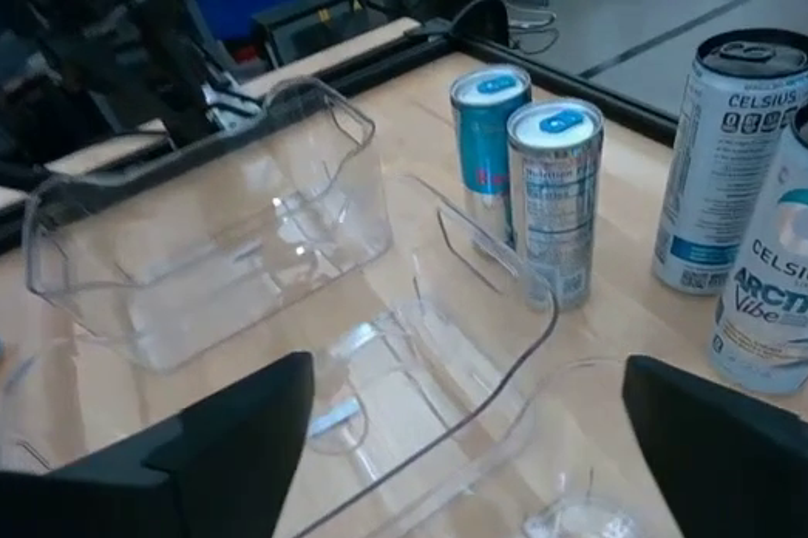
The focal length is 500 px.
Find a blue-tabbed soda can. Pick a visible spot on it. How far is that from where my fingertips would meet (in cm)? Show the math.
Where the fingertips would meet: at (470, 366), depth ~ 10.9 cm
Blue-tabbed soda can: at (490, 91), depth ~ 31.6 cm
Forward = object depth - fingertip depth = 31.6 - 10.9 = 20.7 cm
Right of the fingertips ~ 3.3 cm
Down from the fingertips ~ -13.8 cm
Total distance = sqrt(forward**2 + right**2 + down**2) = sqrt(20.7**2 + 3.3**2 + (-13.8)**2) = 25.1 cm
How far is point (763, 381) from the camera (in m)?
0.275
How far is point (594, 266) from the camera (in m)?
0.375
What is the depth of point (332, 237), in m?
0.442
